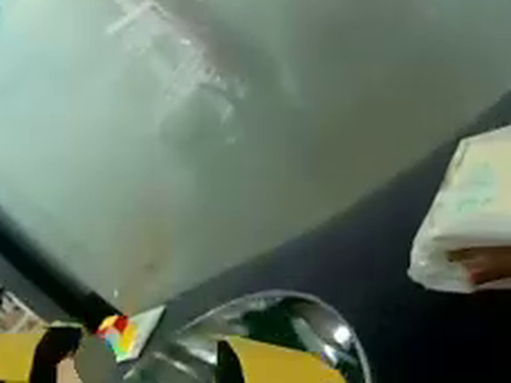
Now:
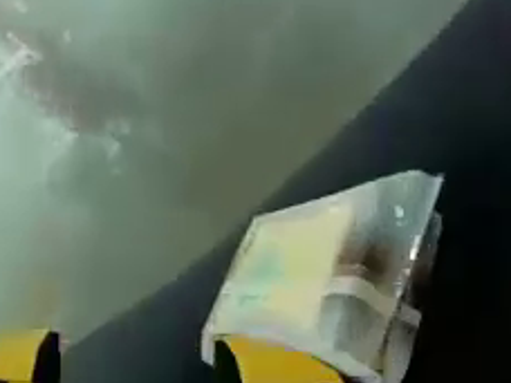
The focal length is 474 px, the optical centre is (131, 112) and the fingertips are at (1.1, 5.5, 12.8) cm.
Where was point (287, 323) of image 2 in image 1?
out of view
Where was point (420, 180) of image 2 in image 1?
out of view
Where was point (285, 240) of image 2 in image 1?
[495, 157]
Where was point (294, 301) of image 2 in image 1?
out of view
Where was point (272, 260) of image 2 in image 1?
[485, 174]
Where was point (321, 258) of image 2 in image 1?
out of view
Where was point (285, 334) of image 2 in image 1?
[509, 226]
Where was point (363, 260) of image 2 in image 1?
out of view
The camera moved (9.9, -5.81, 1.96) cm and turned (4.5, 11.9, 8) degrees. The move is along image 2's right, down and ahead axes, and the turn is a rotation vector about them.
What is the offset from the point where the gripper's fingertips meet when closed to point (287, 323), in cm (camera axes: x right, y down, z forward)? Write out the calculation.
In image 1: out of view, so can't triangulate
Depth by eye ≈ 21.5 cm
Right of the camera ≈ 7.9 cm
Down from the camera ≈ 10.7 cm
Offset = (right, down, depth) - fingertips = (7.9, 10.7, 21.5) - (1.1, 5.5, 12.8) = (6.8, 5.2, 8.7) cm
Between the fingers? no
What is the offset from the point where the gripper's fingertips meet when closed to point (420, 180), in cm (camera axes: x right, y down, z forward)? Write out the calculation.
In image 1: out of view, so can't triangulate
Depth by eye ≈ 20.5 cm
Right of the camera ≈ 14.5 cm
Down from the camera ≈ 3.4 cm
Offset = (right, down, depth) - fingertips = (14.5, 3.4, 20.5) - (1.1, 5.5, 12.8) = (13.4, -2.1, 7.7) cm
Between the fingers? no
